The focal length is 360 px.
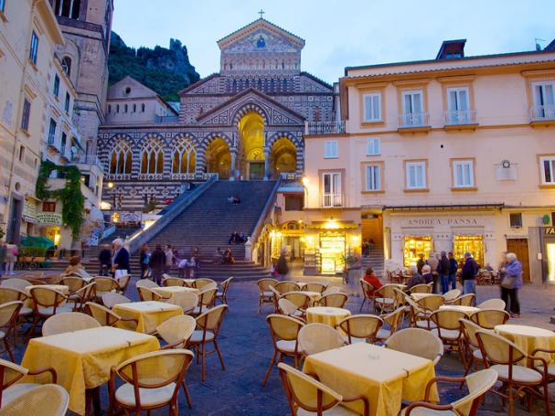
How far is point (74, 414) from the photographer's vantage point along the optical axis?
377 cm

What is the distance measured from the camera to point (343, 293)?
21.9 feet

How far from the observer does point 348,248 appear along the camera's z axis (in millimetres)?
18304

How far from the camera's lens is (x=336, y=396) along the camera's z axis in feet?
8.25

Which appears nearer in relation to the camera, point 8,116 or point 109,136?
point 8,116

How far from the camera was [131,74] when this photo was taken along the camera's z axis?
6503cm

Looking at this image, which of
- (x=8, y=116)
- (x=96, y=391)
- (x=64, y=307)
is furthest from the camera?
(x=8, y=116)

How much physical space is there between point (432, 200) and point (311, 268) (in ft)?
22.3

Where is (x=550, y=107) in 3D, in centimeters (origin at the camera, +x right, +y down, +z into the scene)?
(1292, -476, 1638)

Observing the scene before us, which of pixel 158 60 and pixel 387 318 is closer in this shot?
pixel 387 318

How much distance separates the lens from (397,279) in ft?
47.2

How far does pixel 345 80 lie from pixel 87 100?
29305 millimetres

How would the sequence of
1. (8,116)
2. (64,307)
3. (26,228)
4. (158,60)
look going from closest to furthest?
(64,307), (8,116), (26,228), (158,60)

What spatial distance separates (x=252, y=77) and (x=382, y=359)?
41.5 metres

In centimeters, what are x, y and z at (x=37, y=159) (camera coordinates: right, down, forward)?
(-1222, -248, 1955)

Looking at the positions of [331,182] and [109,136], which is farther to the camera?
[109,136]

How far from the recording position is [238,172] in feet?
116

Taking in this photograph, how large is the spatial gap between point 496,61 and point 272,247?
50.7 ft

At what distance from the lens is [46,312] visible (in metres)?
6.03

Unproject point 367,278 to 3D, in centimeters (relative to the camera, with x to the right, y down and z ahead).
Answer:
(221, 173, 882)

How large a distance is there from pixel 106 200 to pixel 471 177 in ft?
105

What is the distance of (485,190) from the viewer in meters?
16.7

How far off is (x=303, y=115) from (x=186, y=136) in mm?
11442
